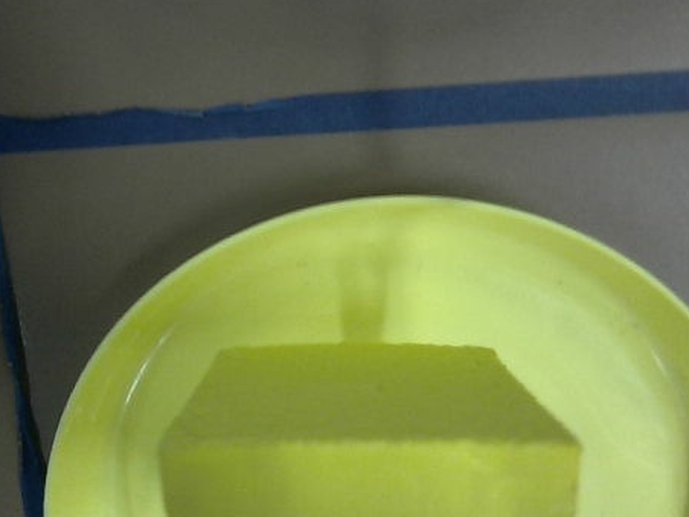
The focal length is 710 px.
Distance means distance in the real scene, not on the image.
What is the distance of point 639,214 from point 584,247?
0.080 ft

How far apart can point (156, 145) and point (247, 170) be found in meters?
0.026

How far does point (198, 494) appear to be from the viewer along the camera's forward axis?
3.94 inches

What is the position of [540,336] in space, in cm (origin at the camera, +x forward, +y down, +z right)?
(19.5, 2.1, 5.3)

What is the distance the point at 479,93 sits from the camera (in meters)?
0.187

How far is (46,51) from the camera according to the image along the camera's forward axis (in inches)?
7.25

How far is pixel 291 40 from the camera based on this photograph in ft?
0.604

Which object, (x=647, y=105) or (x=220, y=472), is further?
(x=647, y=105)

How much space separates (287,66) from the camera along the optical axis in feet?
0.609

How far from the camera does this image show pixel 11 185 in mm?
191

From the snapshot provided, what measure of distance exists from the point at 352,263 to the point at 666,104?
3.59 inches

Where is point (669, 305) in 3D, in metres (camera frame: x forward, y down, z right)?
(0.183, 0.012, 0.082)

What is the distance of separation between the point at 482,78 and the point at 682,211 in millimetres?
65

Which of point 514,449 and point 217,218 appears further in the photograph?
point 217,218

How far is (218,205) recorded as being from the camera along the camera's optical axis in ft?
0.634

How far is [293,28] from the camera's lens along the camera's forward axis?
0.602 feet

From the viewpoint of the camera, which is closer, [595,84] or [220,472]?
[220,472]

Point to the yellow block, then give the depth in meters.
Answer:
(374, 484), 0.101 meters
